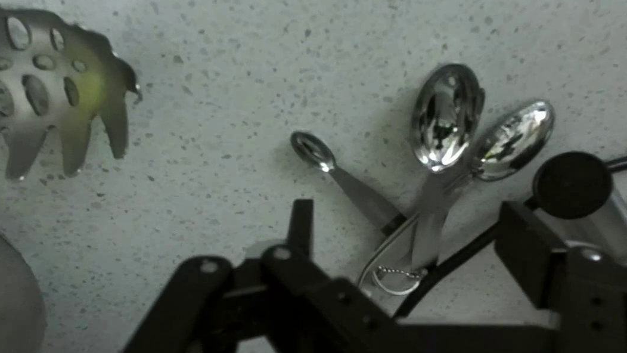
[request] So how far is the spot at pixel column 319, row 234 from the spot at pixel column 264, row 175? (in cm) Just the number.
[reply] 4.9
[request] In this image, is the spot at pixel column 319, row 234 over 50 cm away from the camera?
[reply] No.
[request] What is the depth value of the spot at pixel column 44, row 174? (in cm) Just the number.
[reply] 19.1
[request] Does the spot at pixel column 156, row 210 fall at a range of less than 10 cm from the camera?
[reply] No.
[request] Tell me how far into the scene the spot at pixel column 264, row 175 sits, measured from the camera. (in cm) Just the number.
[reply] 20.5
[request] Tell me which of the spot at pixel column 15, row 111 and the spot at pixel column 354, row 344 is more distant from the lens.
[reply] spot at pixel column 15, row 111
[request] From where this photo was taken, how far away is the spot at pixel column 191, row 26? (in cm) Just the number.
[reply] 16.5
